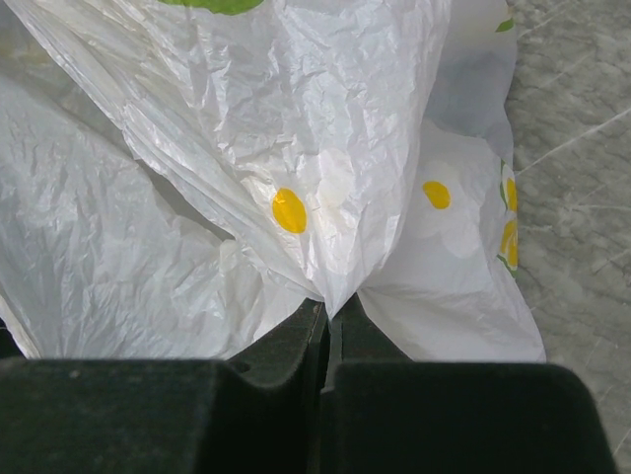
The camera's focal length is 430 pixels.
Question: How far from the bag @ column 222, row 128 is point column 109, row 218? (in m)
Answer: 0.159m

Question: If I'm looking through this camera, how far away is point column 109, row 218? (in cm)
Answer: 24.5cm

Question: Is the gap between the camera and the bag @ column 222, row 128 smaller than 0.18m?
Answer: yes

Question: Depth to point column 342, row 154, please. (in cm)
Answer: 11.6cm

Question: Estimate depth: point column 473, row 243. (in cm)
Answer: 16.5cm

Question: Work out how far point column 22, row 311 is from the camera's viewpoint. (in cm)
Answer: 22.2cm

